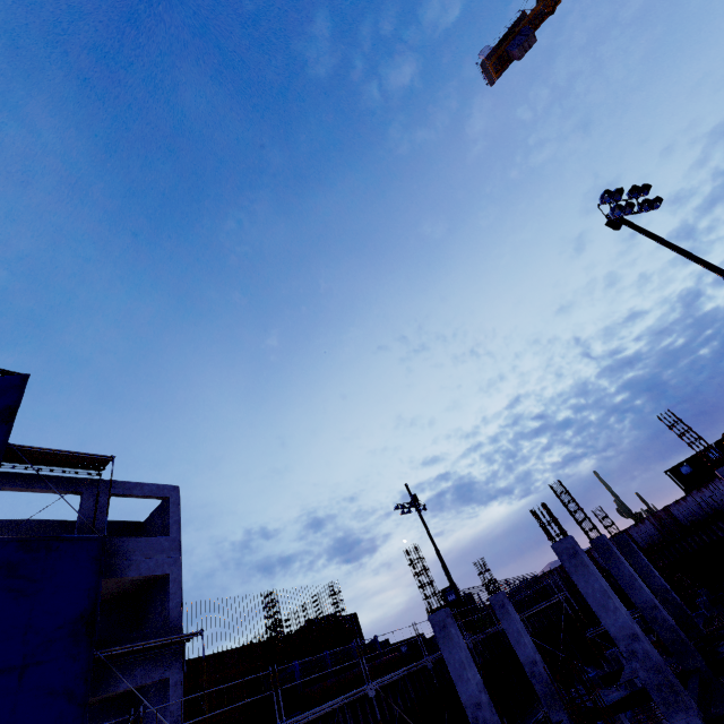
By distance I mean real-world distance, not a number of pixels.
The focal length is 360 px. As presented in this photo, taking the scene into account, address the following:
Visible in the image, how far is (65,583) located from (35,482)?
550 cm

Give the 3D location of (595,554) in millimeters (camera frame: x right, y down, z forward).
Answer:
(22727, 18765, 35219)

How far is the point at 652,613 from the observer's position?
1246 cm

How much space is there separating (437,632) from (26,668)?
1297 cm

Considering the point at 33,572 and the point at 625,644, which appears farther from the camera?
the point at 33,572

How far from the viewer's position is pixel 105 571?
15.8 m

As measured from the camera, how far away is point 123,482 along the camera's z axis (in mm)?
18844

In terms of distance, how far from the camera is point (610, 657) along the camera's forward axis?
64.8 feet

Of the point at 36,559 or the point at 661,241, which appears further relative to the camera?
the point at 661,241

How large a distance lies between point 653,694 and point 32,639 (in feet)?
58.6

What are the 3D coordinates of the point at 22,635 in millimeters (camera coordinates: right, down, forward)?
(-10931, 8785, 11641)

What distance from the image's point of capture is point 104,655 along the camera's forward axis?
13.2 metres

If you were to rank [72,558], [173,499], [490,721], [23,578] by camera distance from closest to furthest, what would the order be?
[490,721], [23,578], [72,558], [173,499]

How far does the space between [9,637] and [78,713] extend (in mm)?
3222

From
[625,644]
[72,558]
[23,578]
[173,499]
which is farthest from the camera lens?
[173,499]

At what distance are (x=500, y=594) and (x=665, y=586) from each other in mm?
7384

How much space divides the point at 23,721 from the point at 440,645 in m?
12.6

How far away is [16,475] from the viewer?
15.9 meters

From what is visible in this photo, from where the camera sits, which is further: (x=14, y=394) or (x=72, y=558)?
(x=14, y=394)

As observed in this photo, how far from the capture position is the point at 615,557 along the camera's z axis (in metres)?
13.5

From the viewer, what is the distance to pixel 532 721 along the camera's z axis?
1802cm

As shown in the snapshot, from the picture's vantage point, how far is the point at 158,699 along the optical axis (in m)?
15.5

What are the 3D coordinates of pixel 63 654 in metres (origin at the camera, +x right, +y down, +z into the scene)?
(-9.87, 9.68, 11.98)
